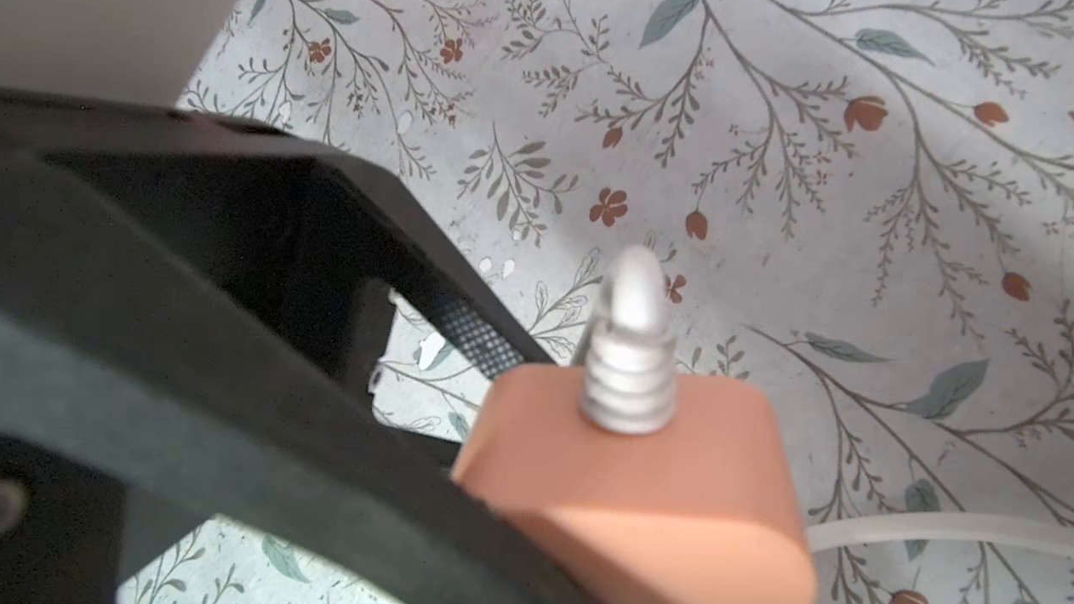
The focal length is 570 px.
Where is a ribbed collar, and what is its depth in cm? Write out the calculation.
Pixel: (631, 377)
Edge pixels: (628, 434), (632, 246)
Size in pixels = √((632 − 628)² + (434 − 246)²) = 188 px
Physical size ≈ 2.6 cm
Distance = focal length × physical size / size in pixels = 570 × 2.6 / 188 = 7.9 cm
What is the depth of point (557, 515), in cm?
6.4
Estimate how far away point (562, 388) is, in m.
0.08
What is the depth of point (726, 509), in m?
0.07
